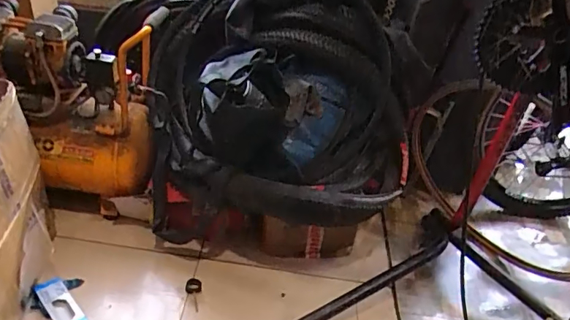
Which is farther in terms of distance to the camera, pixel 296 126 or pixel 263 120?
pixel 296 126

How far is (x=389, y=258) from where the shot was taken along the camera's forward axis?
1479 mm

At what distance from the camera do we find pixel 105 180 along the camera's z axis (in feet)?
4.518

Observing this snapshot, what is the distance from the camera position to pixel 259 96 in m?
1.188

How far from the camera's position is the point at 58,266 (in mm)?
1337

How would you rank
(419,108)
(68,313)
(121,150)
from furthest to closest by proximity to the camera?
(419,108) → (121,150) → (68,313)

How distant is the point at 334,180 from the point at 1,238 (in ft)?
2.703

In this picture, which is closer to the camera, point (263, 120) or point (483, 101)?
point (263, 120)

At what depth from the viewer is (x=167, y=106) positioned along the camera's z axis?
1.382 metres

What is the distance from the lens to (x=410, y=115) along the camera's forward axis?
1.570 meters

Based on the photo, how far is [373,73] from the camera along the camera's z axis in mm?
1390

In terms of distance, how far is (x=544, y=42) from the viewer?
75.3 cm

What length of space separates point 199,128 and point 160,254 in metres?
0.401

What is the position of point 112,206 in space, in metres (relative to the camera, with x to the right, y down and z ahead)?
(-0.518, 0.140, 1.434)

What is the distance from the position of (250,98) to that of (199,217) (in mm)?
398

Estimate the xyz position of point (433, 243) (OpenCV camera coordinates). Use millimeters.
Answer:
(454, 256, 1454)

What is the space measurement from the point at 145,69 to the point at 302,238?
657 millimetres

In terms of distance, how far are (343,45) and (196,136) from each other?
1.639 ft

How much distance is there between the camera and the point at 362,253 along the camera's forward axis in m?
1.577

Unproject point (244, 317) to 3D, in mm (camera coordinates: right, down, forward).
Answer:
(-108, 420, 1269)

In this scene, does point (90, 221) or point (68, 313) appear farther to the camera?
point (90, 221)

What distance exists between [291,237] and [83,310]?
57.6 cm

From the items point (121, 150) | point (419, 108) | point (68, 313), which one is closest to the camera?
point (68, 313)
